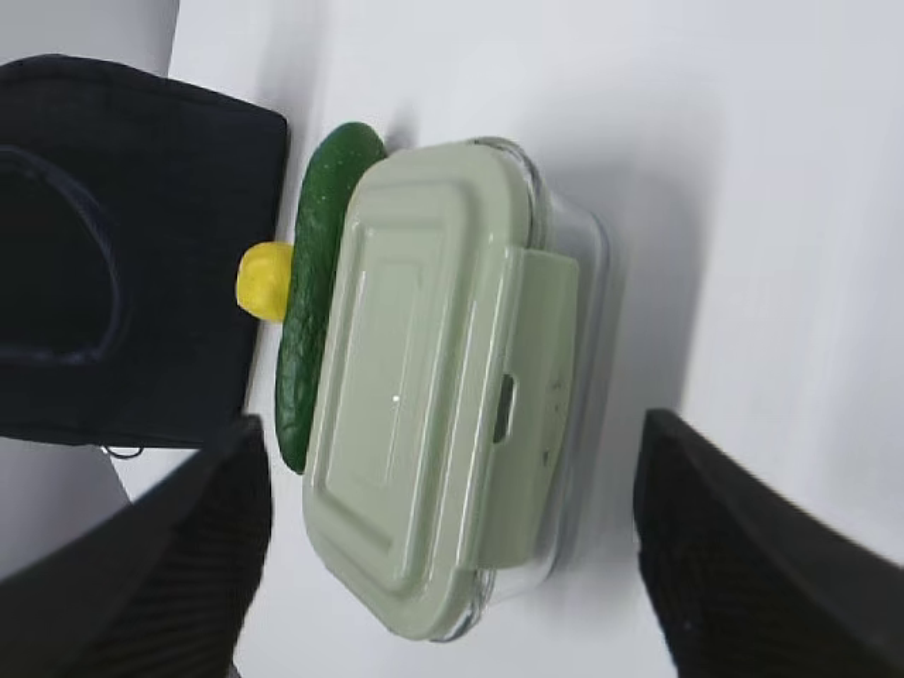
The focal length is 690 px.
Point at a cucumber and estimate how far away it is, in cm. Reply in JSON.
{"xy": [341, 161], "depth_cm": 33.1}
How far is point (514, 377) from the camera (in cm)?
18.9
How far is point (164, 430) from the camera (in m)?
0.465
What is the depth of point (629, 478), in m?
0.206
